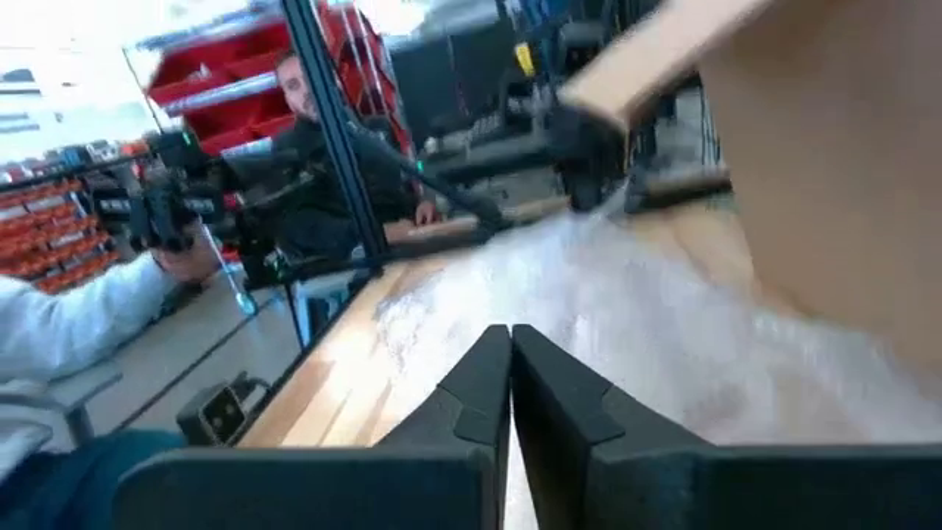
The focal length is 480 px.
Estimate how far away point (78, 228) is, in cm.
291.9
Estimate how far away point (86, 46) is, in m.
3.166
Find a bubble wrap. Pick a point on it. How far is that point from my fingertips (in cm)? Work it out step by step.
Where the fingertips would meet: pixel (517, 348), depth ≈ 10.9 cm
Bubble wrap: pixel (763, 377), depth ≈ 32.3 cm
Forward = object depth − fingertip depth = 32.3 − 10.9 = 21.4 cm
Right of the fingertips ≈ 18.8 cm
Down from the fingertips ≈ 5.7 cm
Straight-line distance = √(forward² + right² + down²) = √(21.4² + 18.8² + 5.7²) = 29.0 cm
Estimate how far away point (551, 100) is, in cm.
55.0
